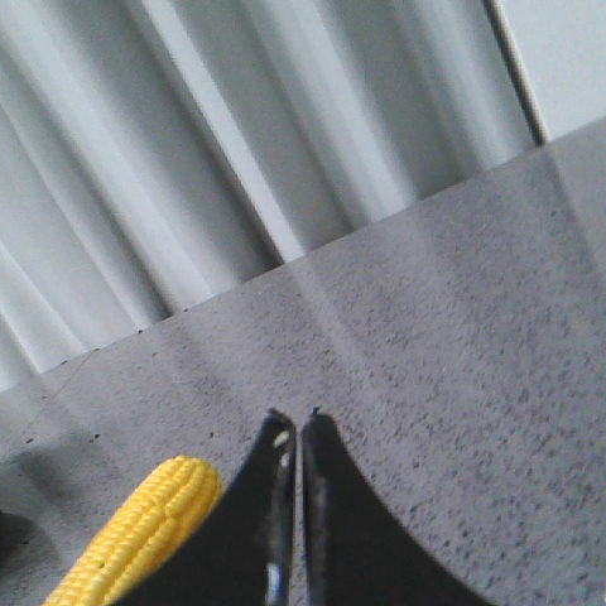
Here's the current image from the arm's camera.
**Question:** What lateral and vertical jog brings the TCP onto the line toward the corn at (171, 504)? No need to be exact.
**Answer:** Move 2 inches left and 4 inches down.

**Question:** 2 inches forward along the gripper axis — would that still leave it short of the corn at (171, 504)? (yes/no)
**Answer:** Yes

